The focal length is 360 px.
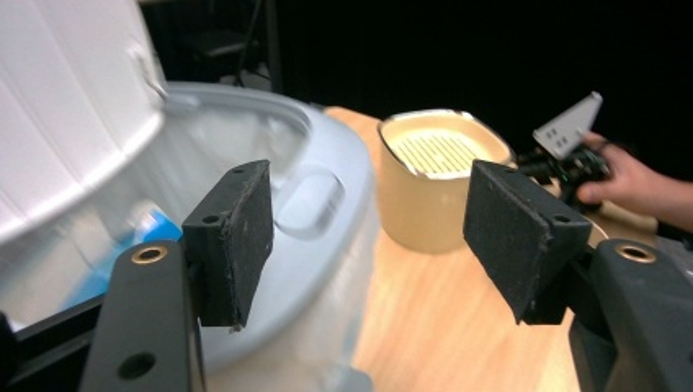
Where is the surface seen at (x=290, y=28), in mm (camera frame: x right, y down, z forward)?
(-247, -734, 1546)

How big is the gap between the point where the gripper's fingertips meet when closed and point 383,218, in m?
0.369

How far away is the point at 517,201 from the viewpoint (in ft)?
0.273

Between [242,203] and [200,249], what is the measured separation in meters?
0.015

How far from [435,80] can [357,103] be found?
43.5 cm

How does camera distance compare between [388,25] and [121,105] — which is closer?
[121,105]

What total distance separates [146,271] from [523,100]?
4.096 feet

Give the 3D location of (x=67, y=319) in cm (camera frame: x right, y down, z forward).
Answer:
(-5.2, 2.3, 6.5)

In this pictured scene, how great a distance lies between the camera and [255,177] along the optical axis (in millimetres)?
95

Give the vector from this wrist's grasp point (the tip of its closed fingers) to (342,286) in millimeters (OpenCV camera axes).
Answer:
(-12, 38, 45)

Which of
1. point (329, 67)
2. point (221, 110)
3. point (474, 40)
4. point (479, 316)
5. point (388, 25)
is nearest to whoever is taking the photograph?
point (221, 110)

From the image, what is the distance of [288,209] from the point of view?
0.149 m

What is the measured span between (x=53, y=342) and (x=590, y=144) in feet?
1.694

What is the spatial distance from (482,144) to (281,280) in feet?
1.289

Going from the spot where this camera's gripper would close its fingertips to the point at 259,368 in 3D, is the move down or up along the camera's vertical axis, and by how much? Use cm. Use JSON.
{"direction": "down", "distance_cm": 5.6}

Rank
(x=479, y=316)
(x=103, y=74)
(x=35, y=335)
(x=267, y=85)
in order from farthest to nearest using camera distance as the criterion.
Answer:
(x=267, y=85) → (x=479, y=316) → (x=103, y=74) → (x=35, y=335)

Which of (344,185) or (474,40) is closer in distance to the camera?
(344,185)

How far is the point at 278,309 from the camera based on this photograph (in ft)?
0.374

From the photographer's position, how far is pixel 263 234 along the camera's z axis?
3.91 inches

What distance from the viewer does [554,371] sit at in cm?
34.0

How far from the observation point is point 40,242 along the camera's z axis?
199mm

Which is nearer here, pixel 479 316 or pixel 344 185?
pixel 344 185

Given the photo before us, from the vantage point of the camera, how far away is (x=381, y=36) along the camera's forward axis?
4.517 ft

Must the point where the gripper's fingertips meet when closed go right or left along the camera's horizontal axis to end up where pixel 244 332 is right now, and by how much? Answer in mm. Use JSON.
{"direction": "left", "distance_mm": 39}

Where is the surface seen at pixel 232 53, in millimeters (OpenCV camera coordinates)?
(-616, -776, 1912)

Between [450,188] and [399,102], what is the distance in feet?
3.786

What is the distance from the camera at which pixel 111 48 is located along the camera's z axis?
8.31 inches
